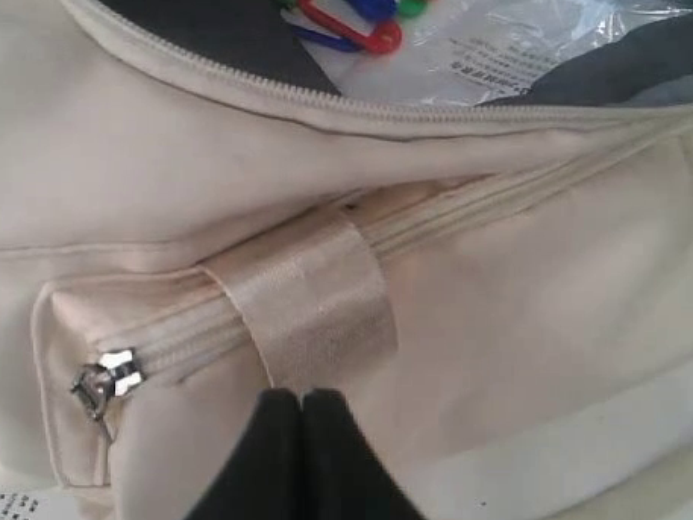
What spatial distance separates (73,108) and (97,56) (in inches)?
0.57

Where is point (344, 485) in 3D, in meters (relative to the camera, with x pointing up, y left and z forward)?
(-0.026, 0.000, 0.087)

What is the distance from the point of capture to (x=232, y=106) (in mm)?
159

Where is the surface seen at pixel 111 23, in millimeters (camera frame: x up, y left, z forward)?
(51, 51, 157)

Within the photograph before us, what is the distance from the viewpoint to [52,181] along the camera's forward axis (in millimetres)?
146

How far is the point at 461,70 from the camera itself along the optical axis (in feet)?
0.96

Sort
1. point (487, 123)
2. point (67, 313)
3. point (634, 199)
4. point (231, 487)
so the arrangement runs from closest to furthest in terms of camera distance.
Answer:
point (231, 487)
point (67, 313)
point (487, 123)
point (634, 199)

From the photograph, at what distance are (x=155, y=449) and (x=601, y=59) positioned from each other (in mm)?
169

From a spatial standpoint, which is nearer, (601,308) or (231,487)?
(231,487)

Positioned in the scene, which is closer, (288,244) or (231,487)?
(231,487)

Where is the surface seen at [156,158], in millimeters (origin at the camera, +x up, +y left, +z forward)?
(21, 39, 151)

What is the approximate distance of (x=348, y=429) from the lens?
10.1cm

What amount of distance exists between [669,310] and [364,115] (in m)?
0.17

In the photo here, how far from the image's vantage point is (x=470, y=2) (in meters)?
0.32

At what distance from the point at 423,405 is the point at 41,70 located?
6.48 inches

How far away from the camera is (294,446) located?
0.10 metres

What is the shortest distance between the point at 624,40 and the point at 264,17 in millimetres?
112

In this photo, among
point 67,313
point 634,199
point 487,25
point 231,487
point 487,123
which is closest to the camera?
point 231,487

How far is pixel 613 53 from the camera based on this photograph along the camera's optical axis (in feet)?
0.76

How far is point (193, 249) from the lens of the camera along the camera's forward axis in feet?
0.51

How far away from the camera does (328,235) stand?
0.561 ft

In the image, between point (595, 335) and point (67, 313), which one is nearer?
point (67, 313)
